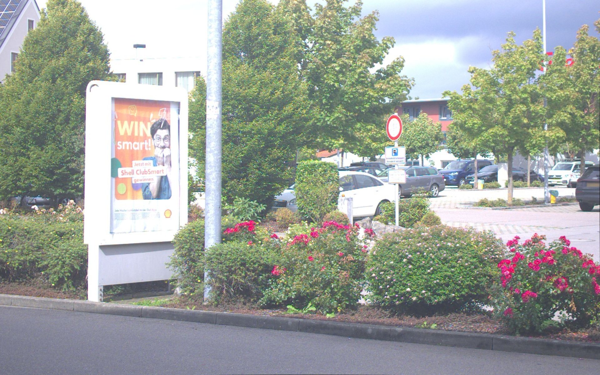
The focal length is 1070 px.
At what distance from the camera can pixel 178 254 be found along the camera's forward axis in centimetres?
1384

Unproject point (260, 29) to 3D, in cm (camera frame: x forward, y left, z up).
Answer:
(2685, 94, 384)

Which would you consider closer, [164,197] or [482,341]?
[482,341]

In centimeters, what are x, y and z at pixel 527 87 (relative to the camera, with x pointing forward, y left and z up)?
(3753, -804, 337)

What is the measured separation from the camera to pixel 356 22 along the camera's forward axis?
1298 inches

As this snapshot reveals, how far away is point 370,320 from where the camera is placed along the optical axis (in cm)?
1056

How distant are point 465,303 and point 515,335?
2.46 feet

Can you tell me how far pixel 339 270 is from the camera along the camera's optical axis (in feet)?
36.2

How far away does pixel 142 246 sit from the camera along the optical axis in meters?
13.4

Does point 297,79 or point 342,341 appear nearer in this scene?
point 342,341

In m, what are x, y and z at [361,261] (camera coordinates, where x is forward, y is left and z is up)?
(10.67, -0.63, -0.77)

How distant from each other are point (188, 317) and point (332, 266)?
1614 mm

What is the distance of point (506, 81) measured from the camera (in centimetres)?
3876

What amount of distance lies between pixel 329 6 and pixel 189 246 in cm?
2137

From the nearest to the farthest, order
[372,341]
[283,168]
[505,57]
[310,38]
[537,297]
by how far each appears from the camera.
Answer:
[537,297] < [372,341] < [283,168] < [310,38] < [505,57]

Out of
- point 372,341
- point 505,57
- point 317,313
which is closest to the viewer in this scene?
point 372,341

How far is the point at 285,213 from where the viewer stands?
26302mm

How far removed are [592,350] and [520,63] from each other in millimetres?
30234

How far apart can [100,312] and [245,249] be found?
176 cm

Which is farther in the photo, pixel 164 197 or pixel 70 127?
pixel 70 127

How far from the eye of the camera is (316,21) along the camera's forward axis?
3091cm

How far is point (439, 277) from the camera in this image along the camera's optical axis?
1016cm

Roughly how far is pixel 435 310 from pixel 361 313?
73cm
